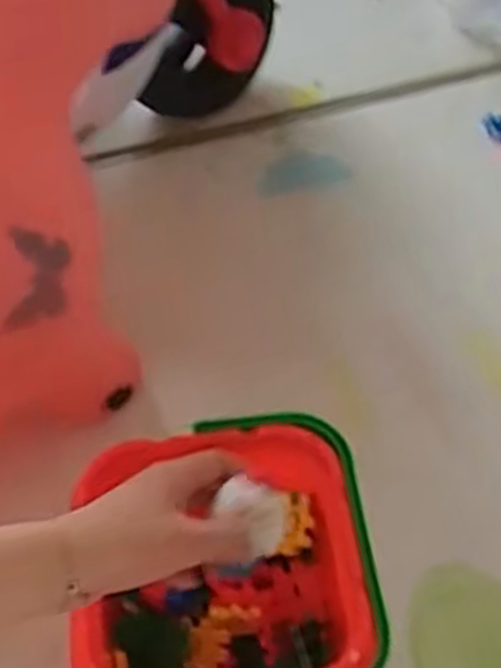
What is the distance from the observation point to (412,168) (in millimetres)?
986

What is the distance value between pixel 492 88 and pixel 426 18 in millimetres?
123

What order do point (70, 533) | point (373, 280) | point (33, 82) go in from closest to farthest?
1. point (70, 533)
2. point (33, 82)
3. point (373, 280)

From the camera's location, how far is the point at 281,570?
25.66 inches

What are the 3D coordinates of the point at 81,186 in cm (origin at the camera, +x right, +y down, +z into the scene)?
(-11.9, -10.4, 66.9)

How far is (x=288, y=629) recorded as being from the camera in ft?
2.126

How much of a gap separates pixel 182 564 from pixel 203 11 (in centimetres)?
66.0

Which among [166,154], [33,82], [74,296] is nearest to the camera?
[33,82]

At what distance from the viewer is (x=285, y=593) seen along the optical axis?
65.0 cm

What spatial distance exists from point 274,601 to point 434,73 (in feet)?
2.220

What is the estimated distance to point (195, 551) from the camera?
477mm

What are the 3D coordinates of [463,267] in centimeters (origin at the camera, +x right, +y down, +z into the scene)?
(20.4, -6.4, 91.1)

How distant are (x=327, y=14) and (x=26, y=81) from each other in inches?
25.04

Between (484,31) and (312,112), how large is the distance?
223 mm

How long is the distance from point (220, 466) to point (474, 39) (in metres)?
0.736

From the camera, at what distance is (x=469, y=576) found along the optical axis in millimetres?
732

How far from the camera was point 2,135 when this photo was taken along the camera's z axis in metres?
0.639

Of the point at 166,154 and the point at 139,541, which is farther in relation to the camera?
the point at 166,154

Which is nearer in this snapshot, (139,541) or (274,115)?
(139,541)

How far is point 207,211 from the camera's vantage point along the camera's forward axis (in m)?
0.934

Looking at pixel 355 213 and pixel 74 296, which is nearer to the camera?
pixel 74 296

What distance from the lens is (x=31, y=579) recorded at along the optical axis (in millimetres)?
412

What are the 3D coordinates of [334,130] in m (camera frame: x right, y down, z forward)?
(0.091, -0.221, 1.024)
